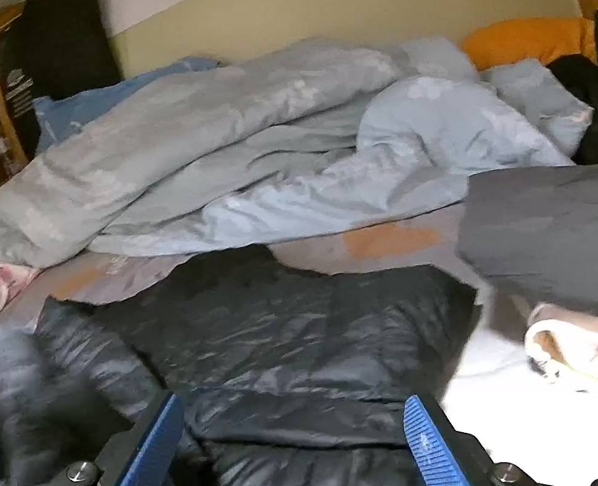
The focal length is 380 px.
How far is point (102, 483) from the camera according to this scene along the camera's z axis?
2.31 inches

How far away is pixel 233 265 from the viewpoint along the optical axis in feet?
1.497

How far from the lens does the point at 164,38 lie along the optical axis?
95.5cm

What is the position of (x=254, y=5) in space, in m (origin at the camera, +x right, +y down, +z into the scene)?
(-0.115, -0.667, 0.894)

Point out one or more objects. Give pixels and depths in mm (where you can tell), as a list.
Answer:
- sleeve (49, 392)
- orange pillow (528, 40): 690 mm
- jacket (308, 348): 273 mm
- rumpled light blue duvet (233, 153): 685 mm

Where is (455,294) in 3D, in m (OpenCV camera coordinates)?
(0.127, 0.038, 0.285)

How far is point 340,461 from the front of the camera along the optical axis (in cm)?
16.3

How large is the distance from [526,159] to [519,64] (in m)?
0.348

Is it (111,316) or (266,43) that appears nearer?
(111,316)

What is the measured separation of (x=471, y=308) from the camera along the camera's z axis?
29.2cm

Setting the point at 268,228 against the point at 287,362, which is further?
the point at 268,228

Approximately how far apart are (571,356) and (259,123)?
62.4 cm

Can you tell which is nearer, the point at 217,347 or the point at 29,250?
the point at 217,347

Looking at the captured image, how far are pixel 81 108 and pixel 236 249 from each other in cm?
88.2

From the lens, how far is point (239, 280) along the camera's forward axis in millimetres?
419

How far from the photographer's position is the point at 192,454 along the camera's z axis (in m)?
0.193

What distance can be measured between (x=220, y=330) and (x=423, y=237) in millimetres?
276

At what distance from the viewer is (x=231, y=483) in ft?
0.564
